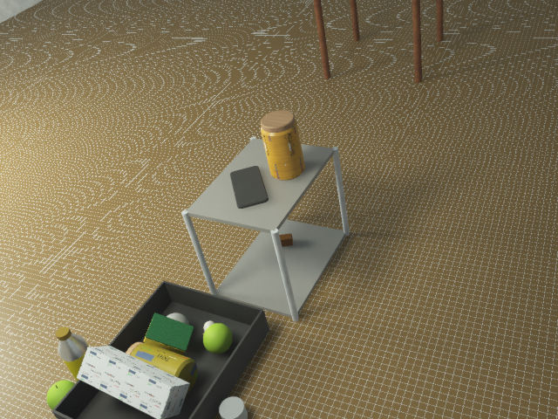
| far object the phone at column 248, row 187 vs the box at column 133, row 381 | phone |
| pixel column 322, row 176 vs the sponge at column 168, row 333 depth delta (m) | 0.53 |
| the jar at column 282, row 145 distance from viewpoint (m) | 1.27 |
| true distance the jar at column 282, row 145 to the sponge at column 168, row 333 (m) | 0.50 |
